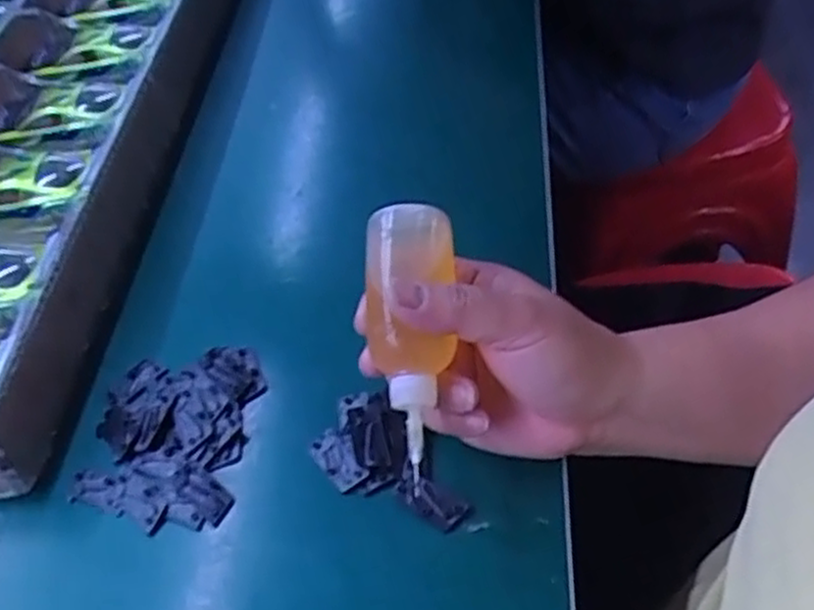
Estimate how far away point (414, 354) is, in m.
0.324
